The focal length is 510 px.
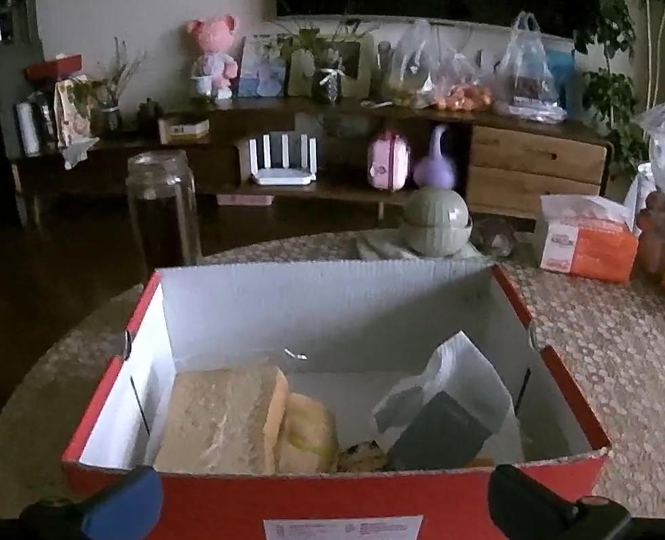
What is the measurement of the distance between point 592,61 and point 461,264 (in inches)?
69.63

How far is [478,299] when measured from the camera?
0.413m

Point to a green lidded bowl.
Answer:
(435, 219)

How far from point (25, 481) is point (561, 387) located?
1.297ft

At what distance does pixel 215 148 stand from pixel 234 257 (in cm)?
139.0

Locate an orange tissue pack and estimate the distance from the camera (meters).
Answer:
[589,242], 0.600 meters

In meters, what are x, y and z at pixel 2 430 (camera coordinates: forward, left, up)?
(0.372, 0.300, -0.134)

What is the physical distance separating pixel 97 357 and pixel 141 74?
2038mm

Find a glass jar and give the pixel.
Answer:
[163, 206]

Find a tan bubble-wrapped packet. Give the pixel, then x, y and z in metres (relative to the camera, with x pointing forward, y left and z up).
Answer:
[222,419], at (0.306, 0.070, -0.093)

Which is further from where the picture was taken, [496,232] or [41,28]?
[41,28]

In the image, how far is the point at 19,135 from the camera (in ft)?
6.699

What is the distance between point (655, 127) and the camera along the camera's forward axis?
0.559m

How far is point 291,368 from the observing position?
438mm

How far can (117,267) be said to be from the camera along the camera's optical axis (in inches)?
70.56

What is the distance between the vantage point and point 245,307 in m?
0.411

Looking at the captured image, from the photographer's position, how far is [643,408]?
398 millimetres

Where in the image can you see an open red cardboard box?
[209,520]

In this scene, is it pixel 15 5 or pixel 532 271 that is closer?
pixel 532 271

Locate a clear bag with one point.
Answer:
(438, 426)

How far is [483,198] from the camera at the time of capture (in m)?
1.768

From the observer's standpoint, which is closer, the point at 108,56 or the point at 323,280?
the point at 323,280

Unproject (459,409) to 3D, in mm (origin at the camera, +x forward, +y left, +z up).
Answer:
(285, -76, -81)
